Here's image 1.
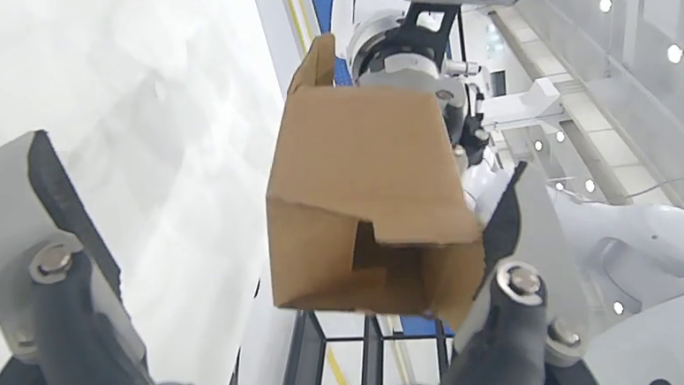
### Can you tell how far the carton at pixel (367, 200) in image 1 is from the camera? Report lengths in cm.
16.3

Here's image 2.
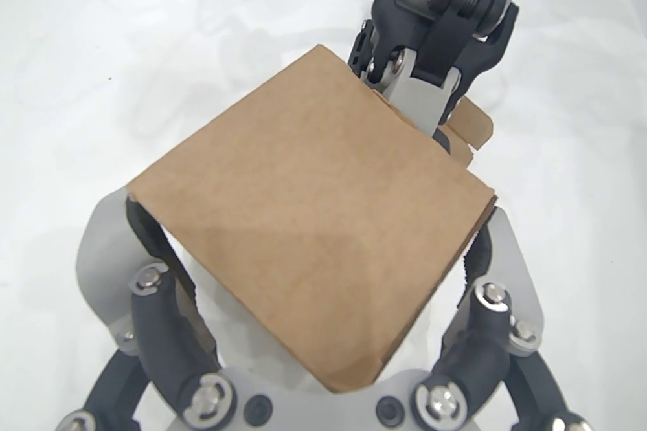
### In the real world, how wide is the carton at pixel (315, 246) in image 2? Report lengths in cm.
8.2

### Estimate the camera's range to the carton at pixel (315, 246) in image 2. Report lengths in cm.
8.4

